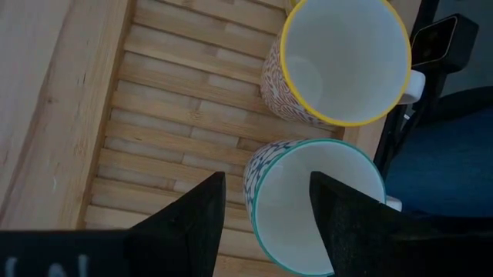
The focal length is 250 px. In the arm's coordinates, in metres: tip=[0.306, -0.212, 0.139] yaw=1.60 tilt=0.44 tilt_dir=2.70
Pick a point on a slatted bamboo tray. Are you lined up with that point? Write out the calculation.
Slatted bamboo tray: pixel (166, 135)
Going straight down, the gripper lands at: (251, 175)
Offset right in the picture ~ -0.061 m
Offset up in the picture ~ 0.030 m
Picture right, in the arm's axes = (cos(yaw), sin(yaw)) = (cos(1.60), sin(1.60)) = (-0.029, 1.000)
Picture up, in the arm's axes = (-sin(yaw), cos(yaw)) = (-1.000, -0.029)
Move = offset right * picture right + offset up * picture up = -0.061 * (-0.029, 1.000) + 0.030 * (-1.000, -0.029) = (-0.028, -0.062) m
Target = tip + move = (0.306, -0.212) + (-0.028, -0.062) = (0.278, -0.274) m
Length of the move = sqrt((-0.028)**2 + (-0.062)**2) = 0.068 m
Lined up (within 0.02 m)? 0.068 >= 0.02, so no
